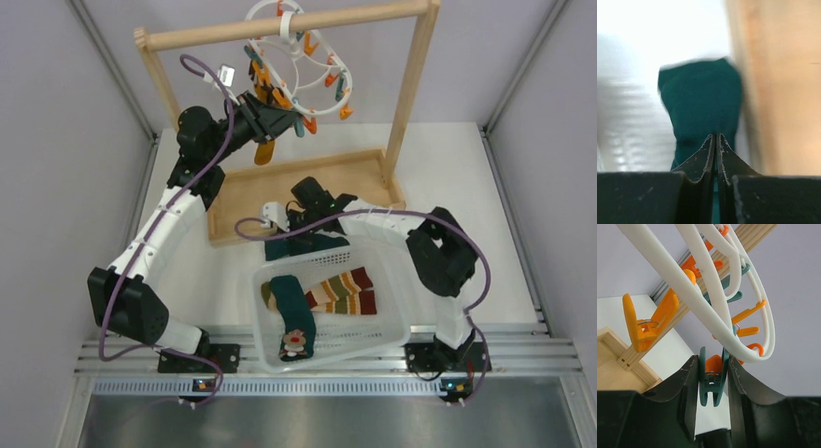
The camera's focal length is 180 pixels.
- What distance is the point at (x=780, y=17) from the camera at (inches)?
= 7.3
- If I'm looking through this camera, how far away is the point at (x=687, y=87) (inches)?
= 7.5
- what is distance of the point at (x=716, y=104) to the camera
(Unit: inches)
= 7.6
